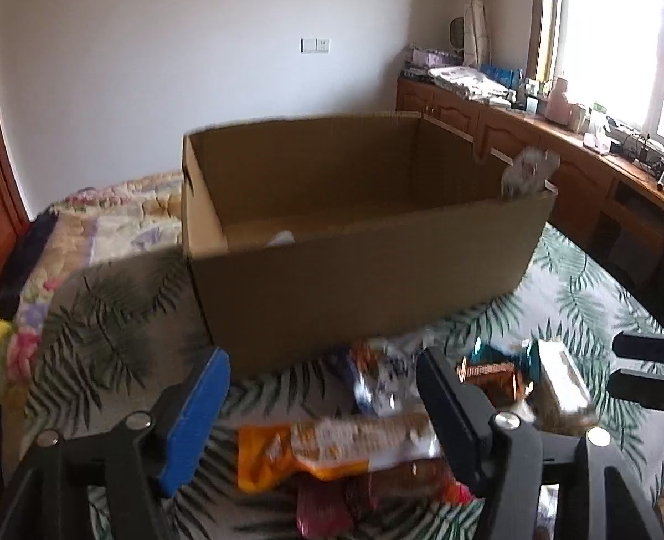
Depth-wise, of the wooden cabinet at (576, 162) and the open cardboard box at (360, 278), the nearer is the open cardboard box.
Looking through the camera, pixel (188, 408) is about 8.0 centimetres away.
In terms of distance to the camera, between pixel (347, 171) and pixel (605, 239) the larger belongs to pixel (605, 239).
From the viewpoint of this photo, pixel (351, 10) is 162.9 centimetres away.
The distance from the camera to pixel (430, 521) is 16.5 centimetres.
